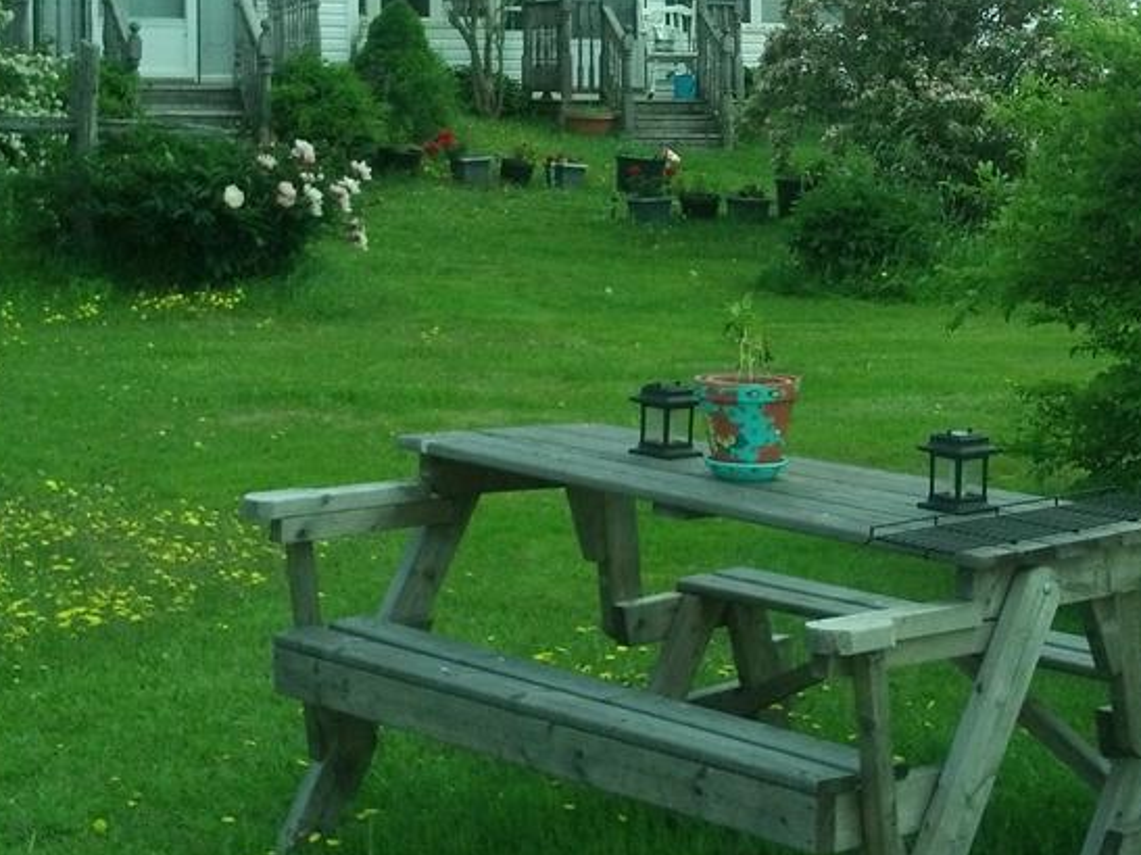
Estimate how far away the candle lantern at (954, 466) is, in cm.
622.3
